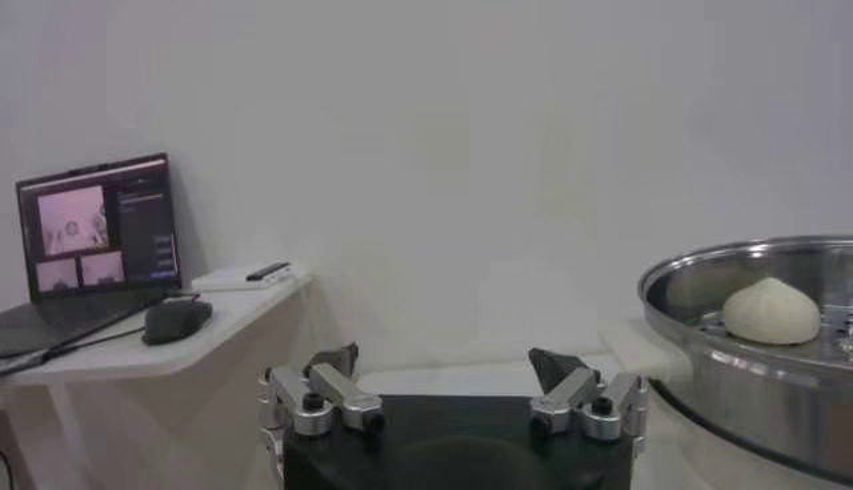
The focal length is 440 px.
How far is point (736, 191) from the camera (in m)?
0.635
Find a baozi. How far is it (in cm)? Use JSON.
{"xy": [771, 309], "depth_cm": 40.0}
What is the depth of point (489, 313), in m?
0.752
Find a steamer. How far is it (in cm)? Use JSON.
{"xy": [747, 380], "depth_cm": 27.3}
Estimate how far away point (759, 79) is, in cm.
59.7
